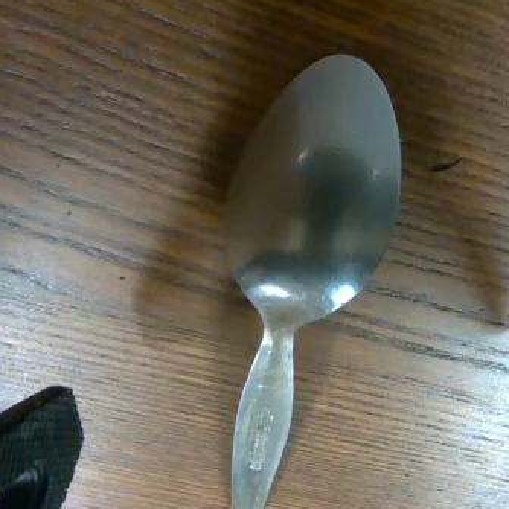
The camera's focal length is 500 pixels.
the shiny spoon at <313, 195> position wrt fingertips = 0.0 cm to the right; 4.3 cm up; 0.4 cm forward
